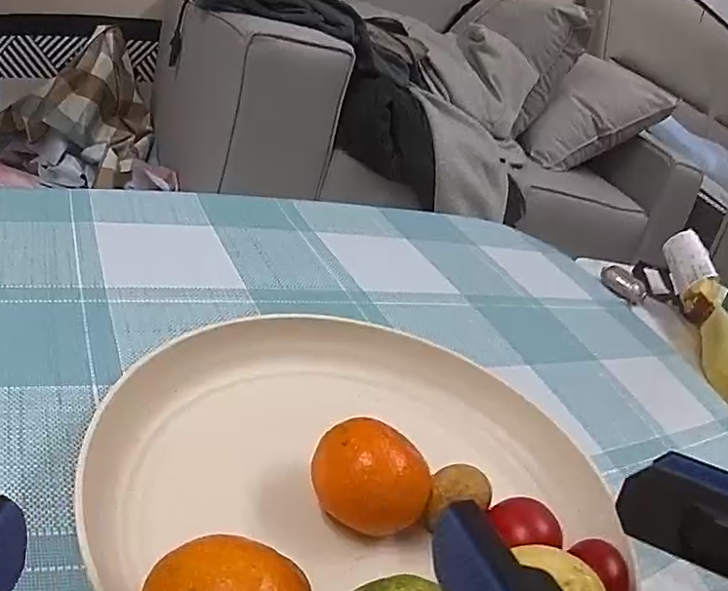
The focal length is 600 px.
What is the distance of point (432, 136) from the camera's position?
127.0cm

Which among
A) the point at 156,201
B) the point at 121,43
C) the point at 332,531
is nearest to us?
the point at 332,531

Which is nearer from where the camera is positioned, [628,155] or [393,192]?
[393,192]

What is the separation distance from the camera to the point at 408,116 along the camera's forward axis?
1237 mm

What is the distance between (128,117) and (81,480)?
5.631ft

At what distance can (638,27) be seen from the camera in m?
2.32

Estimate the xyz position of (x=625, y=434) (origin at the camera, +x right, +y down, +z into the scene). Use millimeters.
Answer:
(187, 91, 384)

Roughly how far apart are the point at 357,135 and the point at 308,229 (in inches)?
30.52

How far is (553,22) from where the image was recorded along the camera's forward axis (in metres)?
1.60

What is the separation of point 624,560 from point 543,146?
166.3 centimetres

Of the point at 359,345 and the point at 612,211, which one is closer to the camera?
the point at 359,345

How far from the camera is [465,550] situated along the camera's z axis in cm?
10.1

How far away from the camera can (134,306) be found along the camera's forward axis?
0.33 meters

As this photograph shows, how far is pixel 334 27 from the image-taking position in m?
1.14

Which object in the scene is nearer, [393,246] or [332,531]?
[332,531]

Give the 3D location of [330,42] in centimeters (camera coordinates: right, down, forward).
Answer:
(-4.7, -49.2, 109.4)

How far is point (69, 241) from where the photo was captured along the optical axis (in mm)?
373

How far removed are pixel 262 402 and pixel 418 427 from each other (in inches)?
3.24

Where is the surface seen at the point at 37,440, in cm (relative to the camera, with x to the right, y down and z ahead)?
(-13.9, 6.2, 22.5)

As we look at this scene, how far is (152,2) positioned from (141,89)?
0.29 m

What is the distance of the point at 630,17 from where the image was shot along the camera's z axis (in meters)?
2.27

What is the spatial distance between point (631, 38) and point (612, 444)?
2554 millimetres

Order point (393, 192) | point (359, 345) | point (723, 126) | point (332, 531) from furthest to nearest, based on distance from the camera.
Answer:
point (723, 126) > point (393, 192) > point (359, 345) > point (332, 531)
